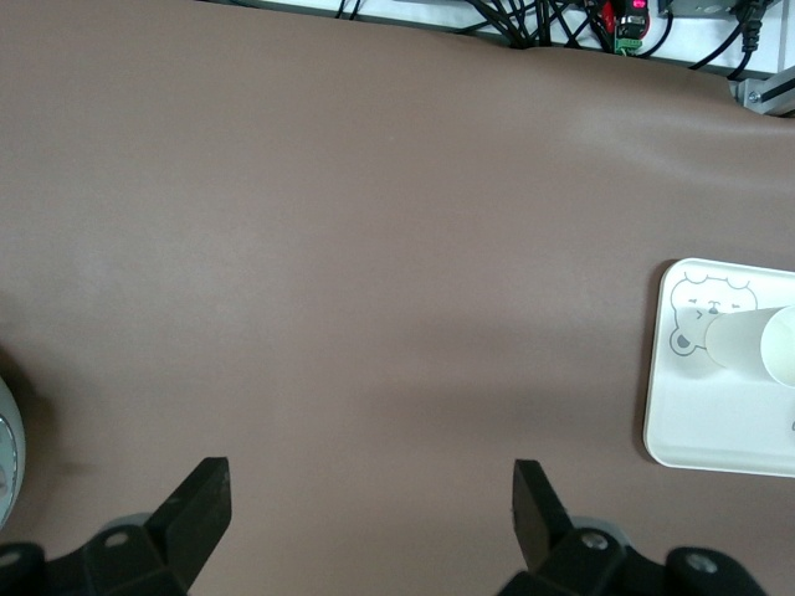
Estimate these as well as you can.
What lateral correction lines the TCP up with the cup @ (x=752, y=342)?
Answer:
0.338 metres right
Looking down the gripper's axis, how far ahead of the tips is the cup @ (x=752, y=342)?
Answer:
0.284 metres
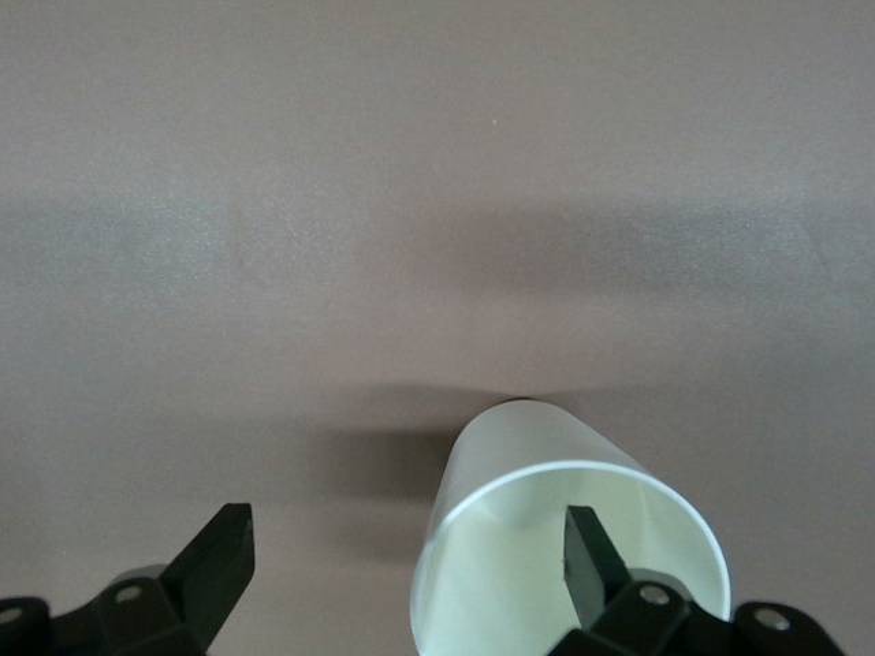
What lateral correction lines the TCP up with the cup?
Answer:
0.026 metres right
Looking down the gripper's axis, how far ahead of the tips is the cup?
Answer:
0.008 metres
